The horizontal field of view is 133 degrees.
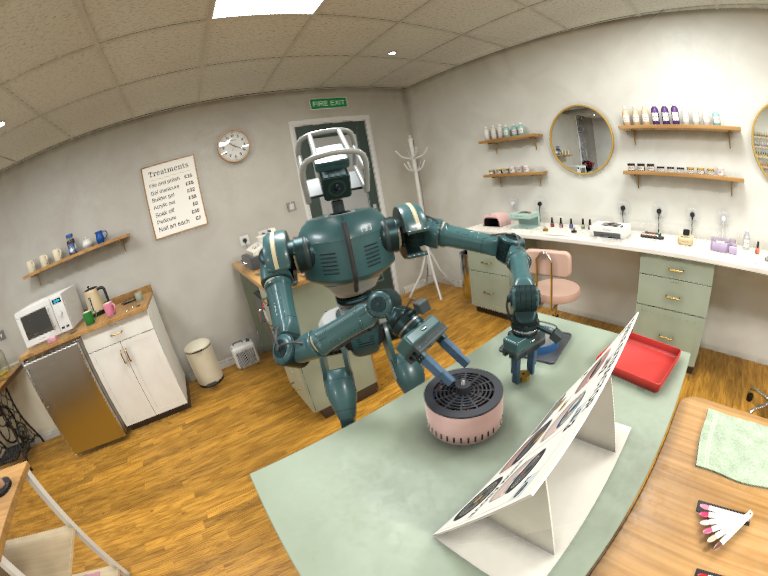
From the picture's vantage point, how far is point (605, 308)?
7.583 feet

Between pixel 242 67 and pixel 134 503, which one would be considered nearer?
pixel 134 503

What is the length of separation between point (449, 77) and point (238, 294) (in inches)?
114.27

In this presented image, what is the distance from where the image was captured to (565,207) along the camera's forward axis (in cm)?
236.2

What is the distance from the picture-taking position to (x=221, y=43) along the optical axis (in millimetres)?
1388

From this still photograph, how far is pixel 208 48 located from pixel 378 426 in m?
2.106

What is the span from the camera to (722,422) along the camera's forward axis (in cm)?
43.1

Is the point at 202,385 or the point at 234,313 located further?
the point at 234,313

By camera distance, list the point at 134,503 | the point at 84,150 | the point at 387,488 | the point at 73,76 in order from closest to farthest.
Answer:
the point at 387,488, the point at 73,76, the point at 134,503, the point at 84,150

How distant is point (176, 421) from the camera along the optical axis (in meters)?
2.037

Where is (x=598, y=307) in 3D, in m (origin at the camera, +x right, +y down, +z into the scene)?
(1.792, 0.163, 2.367)

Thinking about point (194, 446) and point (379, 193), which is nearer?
point (194, 446)

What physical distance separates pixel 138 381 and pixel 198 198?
1.542 meters

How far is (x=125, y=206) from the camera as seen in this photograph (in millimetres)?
2061

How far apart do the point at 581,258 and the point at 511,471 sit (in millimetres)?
2491

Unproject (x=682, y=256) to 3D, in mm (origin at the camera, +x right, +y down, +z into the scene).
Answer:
(1680, -177, 1324)

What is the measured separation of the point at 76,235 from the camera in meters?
1.839

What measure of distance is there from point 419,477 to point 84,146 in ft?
10.312

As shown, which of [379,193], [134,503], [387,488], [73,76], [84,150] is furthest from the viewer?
[379,193]

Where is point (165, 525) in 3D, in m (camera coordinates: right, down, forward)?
(-1.141, 1.241, 1.145)

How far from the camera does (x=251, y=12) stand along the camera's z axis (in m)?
1.159

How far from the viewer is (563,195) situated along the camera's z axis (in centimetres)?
233.9

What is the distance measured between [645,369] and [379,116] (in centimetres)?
338.1
